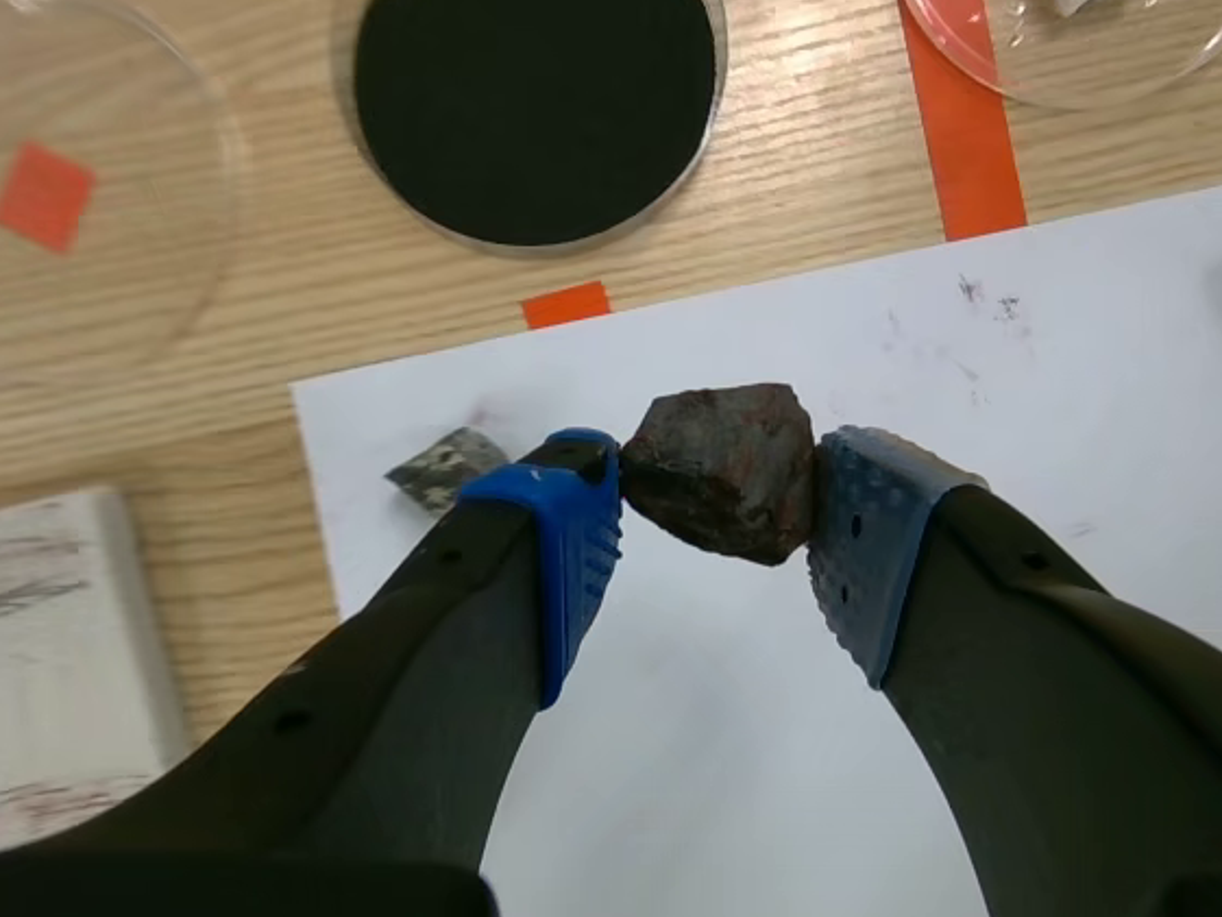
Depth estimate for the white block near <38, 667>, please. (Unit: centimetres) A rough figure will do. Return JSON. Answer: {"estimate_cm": 19}
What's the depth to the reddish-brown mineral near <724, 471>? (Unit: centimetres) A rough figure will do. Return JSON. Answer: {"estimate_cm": 13}
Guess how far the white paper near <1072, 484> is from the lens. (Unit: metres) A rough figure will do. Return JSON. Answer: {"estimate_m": 0.21}
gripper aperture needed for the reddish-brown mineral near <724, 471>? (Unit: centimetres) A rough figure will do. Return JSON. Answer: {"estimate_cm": 3}
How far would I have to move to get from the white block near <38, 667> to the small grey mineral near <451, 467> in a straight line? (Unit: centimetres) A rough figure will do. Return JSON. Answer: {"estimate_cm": 11}
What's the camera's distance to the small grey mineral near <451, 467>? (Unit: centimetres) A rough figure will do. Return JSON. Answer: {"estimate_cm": 18}
